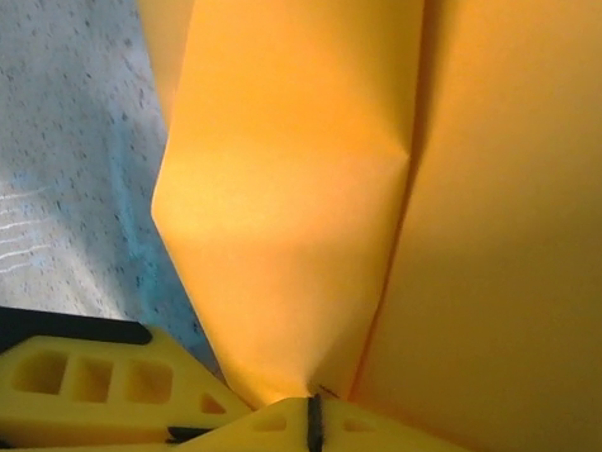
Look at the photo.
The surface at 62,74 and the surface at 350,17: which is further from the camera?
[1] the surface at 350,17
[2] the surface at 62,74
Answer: [2] the surface at 62,74
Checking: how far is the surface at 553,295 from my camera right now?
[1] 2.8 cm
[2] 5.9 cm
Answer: [2] 5.9 cm
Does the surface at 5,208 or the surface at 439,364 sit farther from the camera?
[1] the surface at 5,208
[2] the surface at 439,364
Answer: [1] the surface at 5,208
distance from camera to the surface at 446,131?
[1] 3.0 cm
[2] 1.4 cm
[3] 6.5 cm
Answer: [3] 6.5 cm
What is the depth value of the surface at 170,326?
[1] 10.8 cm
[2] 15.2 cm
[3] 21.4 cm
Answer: [2] 15.2 cm
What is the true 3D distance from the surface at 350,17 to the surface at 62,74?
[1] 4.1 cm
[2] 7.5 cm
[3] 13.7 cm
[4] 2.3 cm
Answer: [3] 13.7 cm
